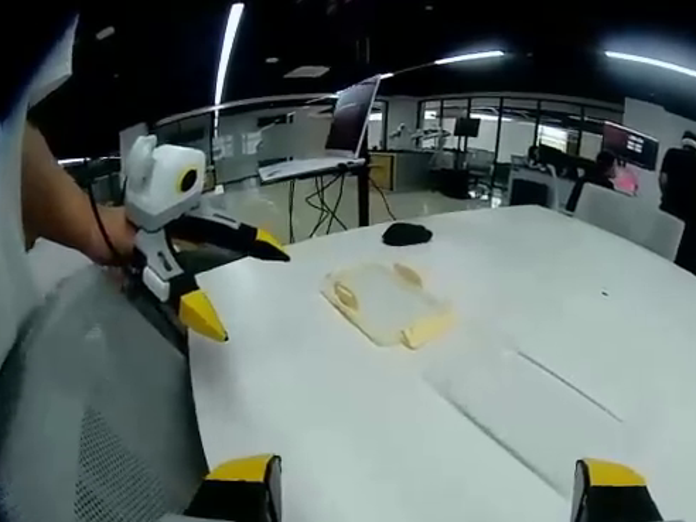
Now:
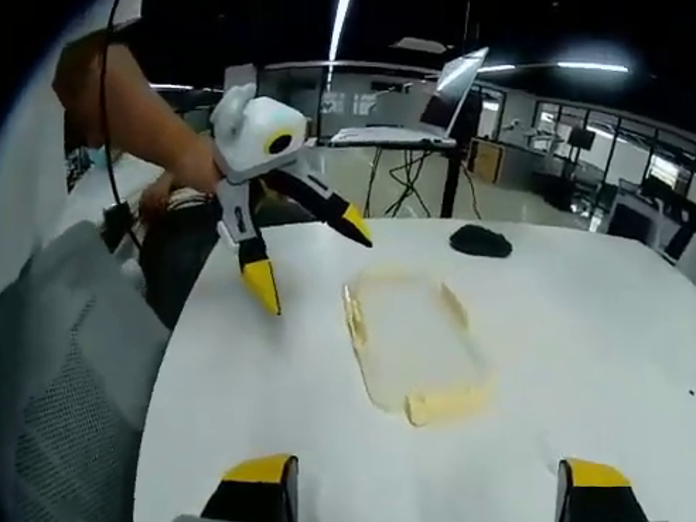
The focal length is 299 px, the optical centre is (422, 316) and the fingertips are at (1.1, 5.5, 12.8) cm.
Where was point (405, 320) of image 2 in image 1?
[376, 293]
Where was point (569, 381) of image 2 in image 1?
[508, 303]
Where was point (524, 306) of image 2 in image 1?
[457, 268]
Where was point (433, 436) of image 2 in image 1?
[427, 351]
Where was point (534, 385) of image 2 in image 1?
[483, 310]
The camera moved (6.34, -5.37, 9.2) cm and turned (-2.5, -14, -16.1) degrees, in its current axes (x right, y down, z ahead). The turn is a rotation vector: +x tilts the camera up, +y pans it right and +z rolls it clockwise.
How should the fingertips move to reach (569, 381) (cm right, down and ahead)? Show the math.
Same point in image 1: (508, 303)
Lens distortion: too large to triangulate
Estimated depth ≈ 26.7 cm
Right of the camera ≈ 14.6 cm
Down from the camera ≈ 6.5 cm
From the fingertips = (right, down, depth) - fingertips = (14.6, 6.5, 26.7) - (1.1, 5.5, 12.8) = (13.5, 1.0, 13.9) cm
Between the fingers? no
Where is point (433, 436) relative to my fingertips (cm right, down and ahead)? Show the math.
Same point in image 1: (427, 351)
Lens distortion: too large to triangulate
Estimated depth ≈ 20.6 cm
Right of the camera ≈ 0.8 cm
Down from the camera ≈ 8.8 cm
From the fingertips = (right, down, depth) - fingertips = (0.8, 8.8, 20.6) - (1.1, 5.5, 12.8) = (-0.3, 3.3, 7.8) cm
Between the fingers? no
